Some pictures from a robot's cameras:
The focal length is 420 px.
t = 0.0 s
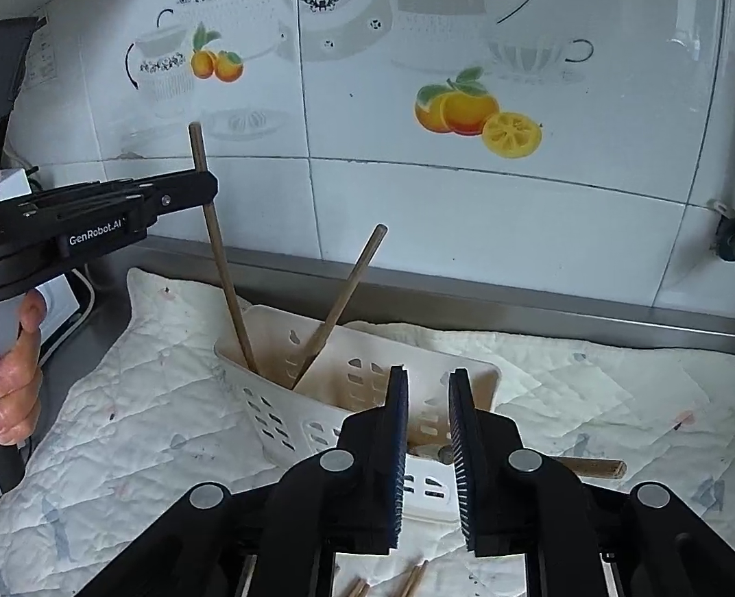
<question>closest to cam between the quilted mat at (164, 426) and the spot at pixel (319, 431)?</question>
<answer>The spot at pixel (319, 431).</answer>
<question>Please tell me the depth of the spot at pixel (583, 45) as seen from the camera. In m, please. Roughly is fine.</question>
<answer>0.23 meters.</answer>
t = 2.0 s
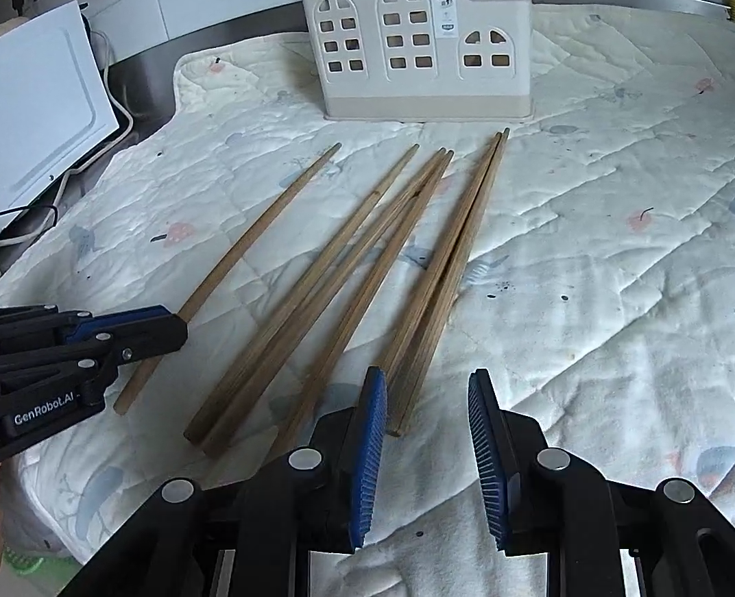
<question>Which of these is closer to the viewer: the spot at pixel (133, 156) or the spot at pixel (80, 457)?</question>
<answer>The spot at pixel (80, 457).</answer>
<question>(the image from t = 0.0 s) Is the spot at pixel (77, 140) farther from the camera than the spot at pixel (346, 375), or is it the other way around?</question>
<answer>The spot at pixel (77, 140).</answer>
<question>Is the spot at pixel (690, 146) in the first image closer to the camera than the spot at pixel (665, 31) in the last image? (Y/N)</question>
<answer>Y.</answer>
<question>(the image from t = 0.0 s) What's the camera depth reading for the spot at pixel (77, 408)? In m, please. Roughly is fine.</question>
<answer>0.42 meters.</answer>
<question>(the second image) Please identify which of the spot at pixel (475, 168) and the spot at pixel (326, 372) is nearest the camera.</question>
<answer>The spot at pixel (326, 372).</answer>
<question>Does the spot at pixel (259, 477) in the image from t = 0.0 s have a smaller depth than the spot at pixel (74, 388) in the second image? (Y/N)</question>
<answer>N.</answer>
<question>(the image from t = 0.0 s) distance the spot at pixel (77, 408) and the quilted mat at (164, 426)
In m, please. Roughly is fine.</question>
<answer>0.14 meters.</answer>
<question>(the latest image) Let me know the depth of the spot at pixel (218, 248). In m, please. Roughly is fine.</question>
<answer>0.25 meters.</answer>
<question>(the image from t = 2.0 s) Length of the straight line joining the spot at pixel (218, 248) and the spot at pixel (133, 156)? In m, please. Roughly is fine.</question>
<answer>0.30 meters.</answer>
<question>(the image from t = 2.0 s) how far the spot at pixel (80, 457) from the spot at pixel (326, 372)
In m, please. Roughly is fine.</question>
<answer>0.13 meters.</answer>
